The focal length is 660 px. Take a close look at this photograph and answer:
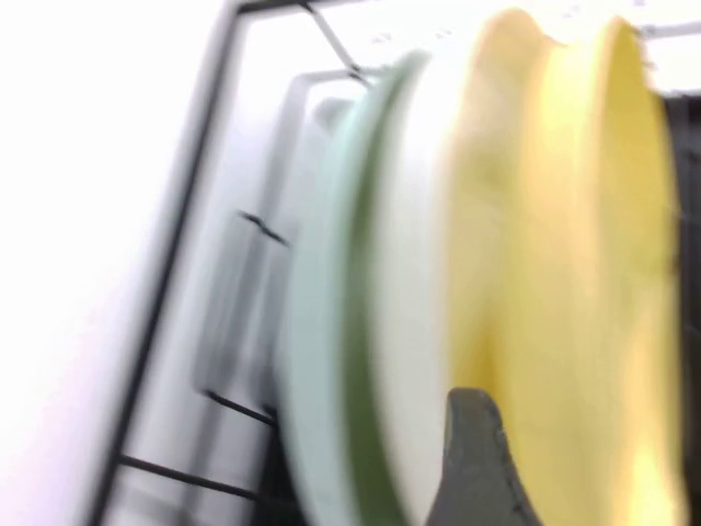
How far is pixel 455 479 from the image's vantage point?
8.3 centimetres

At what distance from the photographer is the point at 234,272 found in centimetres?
40.4

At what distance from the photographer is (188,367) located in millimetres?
366

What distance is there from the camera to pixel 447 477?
0.276ft

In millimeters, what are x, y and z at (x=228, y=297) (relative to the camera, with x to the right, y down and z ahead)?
(-74, 17, 397)

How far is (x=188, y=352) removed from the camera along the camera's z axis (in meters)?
0.367

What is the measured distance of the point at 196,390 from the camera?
36.8cm

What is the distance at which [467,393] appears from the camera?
0.353 ft

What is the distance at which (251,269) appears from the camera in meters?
0.414

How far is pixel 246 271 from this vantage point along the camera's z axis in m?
0.411
